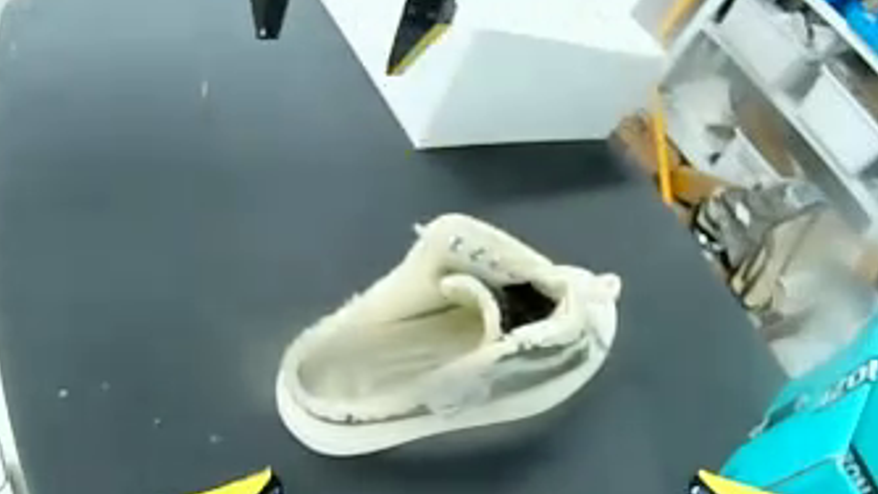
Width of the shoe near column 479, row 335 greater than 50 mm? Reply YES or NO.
YES
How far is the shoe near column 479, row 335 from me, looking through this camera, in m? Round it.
I'd estimate 0.34 m.
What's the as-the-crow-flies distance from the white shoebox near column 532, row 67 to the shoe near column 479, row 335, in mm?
It's about 284 mm.
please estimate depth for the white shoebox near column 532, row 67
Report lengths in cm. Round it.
Around 49 cm.
